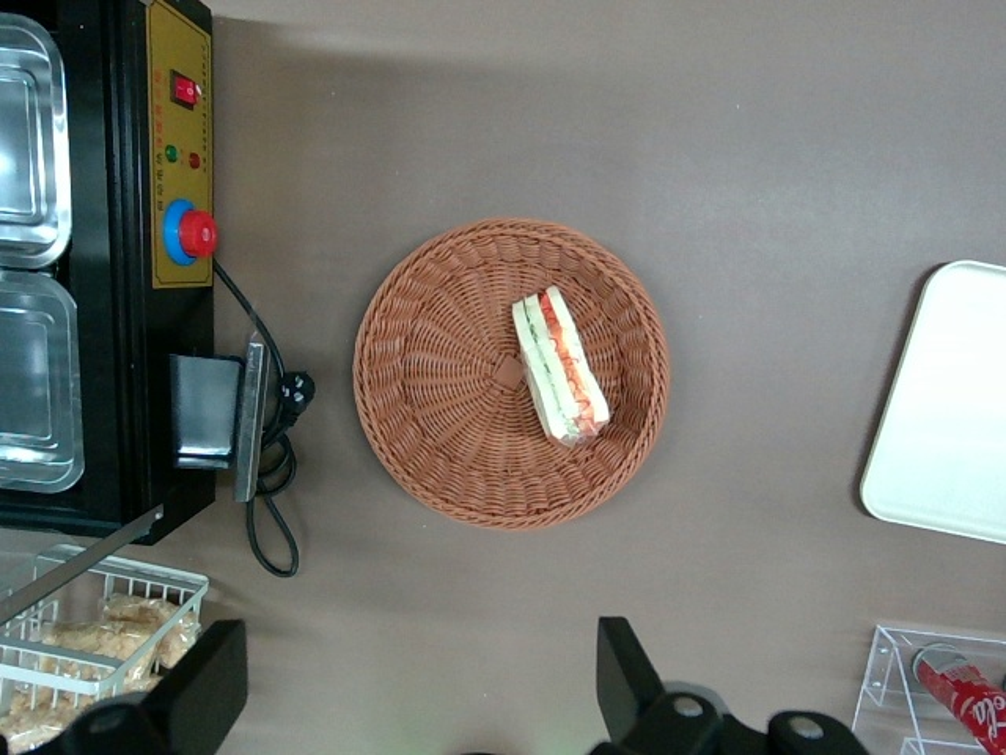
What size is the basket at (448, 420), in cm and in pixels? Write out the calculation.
Physical size ~ 29.0 cm
Edge pixels: (354, 374), (668, 374)
Size in the image = 668 - 354 = 314 px
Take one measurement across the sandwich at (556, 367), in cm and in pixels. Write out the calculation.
Physical size ~ 5.4 cm
Edge pixels: (527, 380), (585, 356)
Size in the image = sqrt((585 - 527)**2 + (380 - 356)**2) = 63 px
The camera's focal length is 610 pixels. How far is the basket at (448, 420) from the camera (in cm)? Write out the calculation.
Distance from the camera = focal length * physical size / size in the image = 610 * 29.0 / 314 = 56.3 cm
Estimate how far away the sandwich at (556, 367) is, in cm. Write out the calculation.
Distance from the camera = focal length * physical size / size in the image = 610 * 5.4 / 63 = 52.3 cm
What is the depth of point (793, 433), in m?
0.61
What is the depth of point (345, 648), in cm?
67.9
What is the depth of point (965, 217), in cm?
56.7
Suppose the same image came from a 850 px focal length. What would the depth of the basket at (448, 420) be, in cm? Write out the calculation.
Distance from the camera = focal length * physical size / size in the image = 850 * 29.0 / 314 = 78.5 cm
